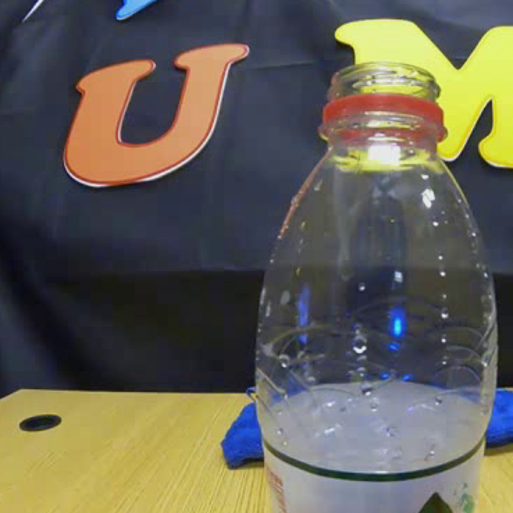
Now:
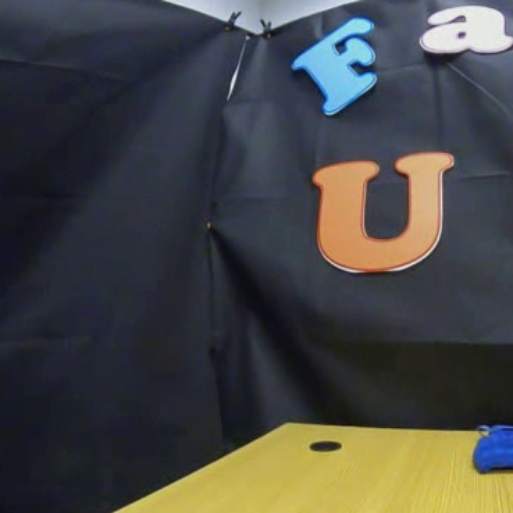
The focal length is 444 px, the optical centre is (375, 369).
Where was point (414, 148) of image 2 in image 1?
[206, 42]
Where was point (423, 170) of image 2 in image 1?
[207, 63]
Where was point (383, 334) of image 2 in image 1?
[124, 265]
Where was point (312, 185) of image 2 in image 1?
[74, 92]
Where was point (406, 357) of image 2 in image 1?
[154, 296]
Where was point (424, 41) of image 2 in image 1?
out of view
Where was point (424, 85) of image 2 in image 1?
out of view
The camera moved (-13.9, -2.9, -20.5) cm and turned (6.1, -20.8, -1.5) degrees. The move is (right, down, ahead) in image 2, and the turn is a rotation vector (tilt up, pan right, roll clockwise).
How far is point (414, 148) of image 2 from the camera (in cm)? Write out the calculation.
Match in image 1: (206, 42)
Lens distortion: too large to triangulate
Depth by eye: about 79.9 cm
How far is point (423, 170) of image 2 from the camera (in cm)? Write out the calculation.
Match in image 1: (207, 63)
Lens distortion: too large to triangulate
Depth by eye: about 79.1 cm
